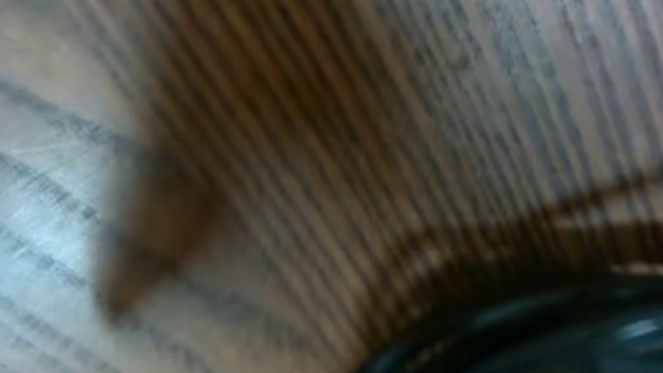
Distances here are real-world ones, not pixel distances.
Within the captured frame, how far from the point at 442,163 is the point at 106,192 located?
0.060 metres

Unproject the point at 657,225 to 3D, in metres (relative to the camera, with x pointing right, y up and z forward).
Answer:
(0.060, -0.008, 0.109)

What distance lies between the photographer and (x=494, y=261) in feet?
0.356

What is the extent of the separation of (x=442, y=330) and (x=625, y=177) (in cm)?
4.3

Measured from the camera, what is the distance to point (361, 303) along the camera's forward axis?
0.110 m

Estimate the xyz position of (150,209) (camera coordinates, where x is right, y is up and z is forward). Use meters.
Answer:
(-0.033, -0.004, 0.097)

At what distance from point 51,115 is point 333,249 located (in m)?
0.056

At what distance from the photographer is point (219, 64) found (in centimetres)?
8.9

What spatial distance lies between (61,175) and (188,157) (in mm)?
24

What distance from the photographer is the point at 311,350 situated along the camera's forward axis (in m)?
0.113

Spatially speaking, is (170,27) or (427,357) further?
(427,357)

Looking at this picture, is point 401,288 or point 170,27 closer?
point 170,27

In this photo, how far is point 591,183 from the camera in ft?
0.341

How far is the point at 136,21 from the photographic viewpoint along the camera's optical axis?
85mm

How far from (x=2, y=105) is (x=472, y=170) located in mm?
82

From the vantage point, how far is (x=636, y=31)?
9.4 centimetres

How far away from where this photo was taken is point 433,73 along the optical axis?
0.306 ft

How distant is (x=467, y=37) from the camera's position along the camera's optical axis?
92 millimetres

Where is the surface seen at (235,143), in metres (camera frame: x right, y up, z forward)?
(-0.017, 0.007, 0.094)

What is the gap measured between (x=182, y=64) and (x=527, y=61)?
0.056m
